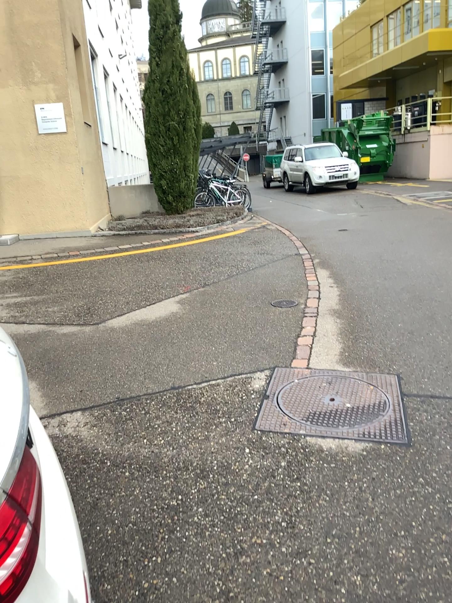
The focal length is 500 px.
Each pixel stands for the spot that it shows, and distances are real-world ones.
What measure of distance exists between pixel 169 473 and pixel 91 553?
539 mm

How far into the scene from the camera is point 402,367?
11.2ft

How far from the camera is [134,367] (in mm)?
3561

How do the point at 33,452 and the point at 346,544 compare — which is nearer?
the point at 33,452

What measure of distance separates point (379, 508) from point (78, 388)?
2.02 m

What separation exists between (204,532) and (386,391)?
154 cm

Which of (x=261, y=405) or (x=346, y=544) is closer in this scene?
(x=346, y=544)

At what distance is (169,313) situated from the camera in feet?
15.5

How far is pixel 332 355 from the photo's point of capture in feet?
12.0

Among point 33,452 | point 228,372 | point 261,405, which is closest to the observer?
point 33,452

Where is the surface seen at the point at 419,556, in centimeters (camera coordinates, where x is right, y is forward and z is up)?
(73, 188, -98)

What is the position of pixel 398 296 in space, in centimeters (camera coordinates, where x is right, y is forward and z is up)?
(161, 466, -2)

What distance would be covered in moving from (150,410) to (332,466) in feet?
3.74

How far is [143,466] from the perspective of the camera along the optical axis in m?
2.48

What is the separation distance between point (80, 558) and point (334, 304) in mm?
3697

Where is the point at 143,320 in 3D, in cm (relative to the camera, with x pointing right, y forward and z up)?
(-74, 452, -23)

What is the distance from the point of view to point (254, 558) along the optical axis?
191 centimetres

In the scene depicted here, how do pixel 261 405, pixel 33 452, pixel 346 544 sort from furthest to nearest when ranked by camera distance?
pixel 261 405, pixel 346 544, pixel 33 452

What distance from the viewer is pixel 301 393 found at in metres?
3.12

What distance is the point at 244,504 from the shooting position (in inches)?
86.5

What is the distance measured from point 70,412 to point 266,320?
1906mm

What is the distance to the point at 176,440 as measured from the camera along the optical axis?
2680 mm
